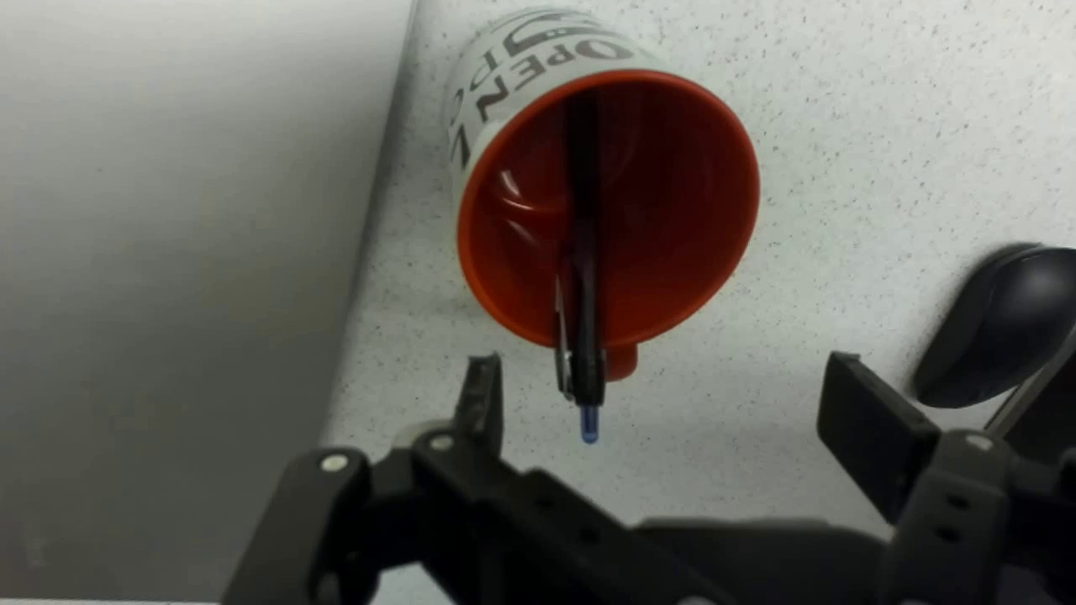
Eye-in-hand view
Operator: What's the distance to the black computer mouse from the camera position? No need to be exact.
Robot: 12 inches, roughly.
